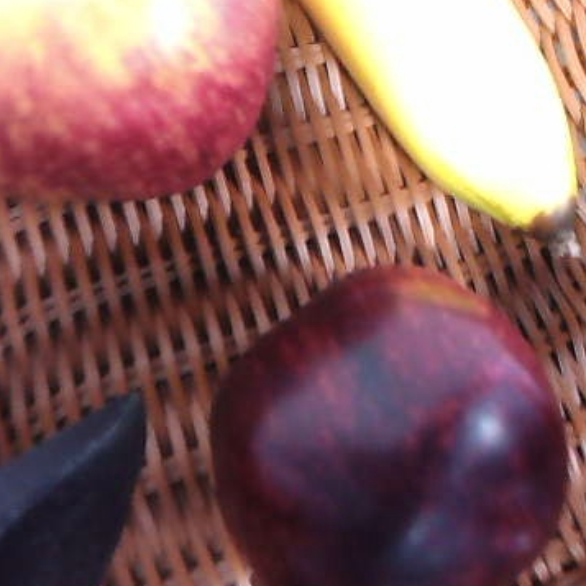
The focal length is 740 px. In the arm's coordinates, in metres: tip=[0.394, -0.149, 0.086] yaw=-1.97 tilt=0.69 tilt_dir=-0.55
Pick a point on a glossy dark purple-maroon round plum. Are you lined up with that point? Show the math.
Glossy dark purple-maroon round plum: pixel (389, 445)
Going straight down, the gripper lands at: (395, 410)
Gap right in the image ≈ -0.003 m
Gap up in the image ≈ -0.006 m
Image right, in the arm's axes = (cos(yaw), sin(yaw)) = (cos(-1.97), sin(-1.97)) = (-0.389, -0.921)
Image up, in the arm's axes = (-sin(yaw), cos(yaw)) = (0.921, -0.389)
Move = gap right × image right + gap up × image up = -0.003 × (-0.389, -0.921) + (-0.006) × (0.921, -0.389) = (-0.004, 0.005) m
Goal = tip + move = (0.394, -0.149) + (-0.004, 0.005) = (0.390, -0.144) m
Distance to move = √((-0.004)² + 0.005²) = 0.006 m
Lined up (within 0.02 m)? 0.006 < 0.02, so yes
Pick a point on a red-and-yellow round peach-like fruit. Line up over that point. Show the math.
Red-and-yellow round peach-like fruit: pixel (63, 9)
Going straight down, the gripper lands at: (395, 410)
Gap right in the image ≈ -0.053 m
Gap up in the image ≈ 0.057 m
Image right, in the arm's axes = (cos(yaw), sin(yaw)) = (cos(-1.97), sin(-1.97)) = (-0.389, -0.921)
Image up, in the arm's axes = (-sin(yaw), cos(yaw)) = (0.921, -0.389)
Move = gap right × image right + gap up × image up = -0.053 × (-0.389, -0.921) + 0.057 × (0.921, -0.389) = (0.073, 0.027) m
Goal = tip + move = (0.394, -0.149) + (0.073, 0.027) = (0.467, -0.122) m
Distance to move = √(0.073² + 0.027²) = 0.078 m
Lined up before moving (within 0.02 m)? 0.078 ≥ 0.02, so no
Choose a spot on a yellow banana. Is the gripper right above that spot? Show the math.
Yellow banana: pixel (402, 33)
Going straight down, the gripper lands at: (395, 410)
Gap right in the image ≈ 0.002 m
Gap up in the image ≈ 0.076 m
Image right, in the arm's axes = (cos(yaw), sin(yaw)) = (cos(-1.97), sin(-1.97)) = (-0.389, -0.921)
Image up, in the arm's axes = (-sin(yaw), cos(yaw)) = (0.921, -0.389)
Move = gap right × image right + gap up × image up = 0.002 × (-0.389, -0.921) + 0.076 × (0.921, -0.389) = (0.069, -0.031) m
Goal = tip + move = (0.394, -0.149) + (0.069, -0.031) = (0.463, -0.180) m
Distance to move = √(0.069² + (-0.031)²) = 0.076 m
Lined up (within 0.02 m)? 0.076 ≥ 0.02, so no
